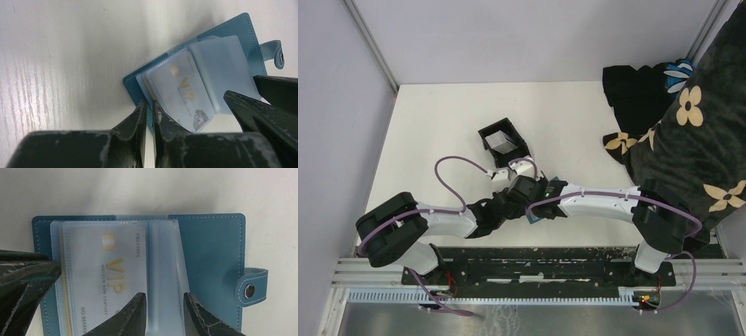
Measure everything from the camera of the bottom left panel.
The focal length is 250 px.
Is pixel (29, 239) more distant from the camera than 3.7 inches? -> yes
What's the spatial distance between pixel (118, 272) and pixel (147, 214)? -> 2.1 inches
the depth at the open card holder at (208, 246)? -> I'd estimate 6.9 inches.
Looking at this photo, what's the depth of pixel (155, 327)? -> 7.7 inches from the camera.
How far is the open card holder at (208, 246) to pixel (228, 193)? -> ~2.8 inches
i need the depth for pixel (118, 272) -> It's about 7.0 inches away.
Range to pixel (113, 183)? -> It's about 7.5 inches away.
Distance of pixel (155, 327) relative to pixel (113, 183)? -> roughly 4.6 inches
